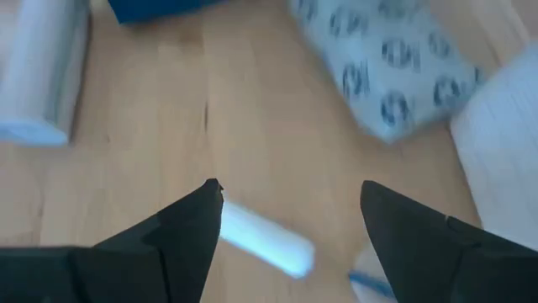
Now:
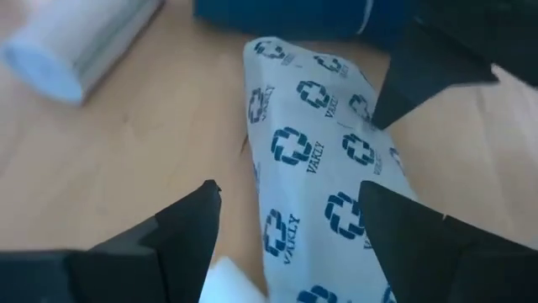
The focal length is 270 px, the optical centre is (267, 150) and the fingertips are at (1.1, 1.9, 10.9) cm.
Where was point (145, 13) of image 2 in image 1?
[78, 46]
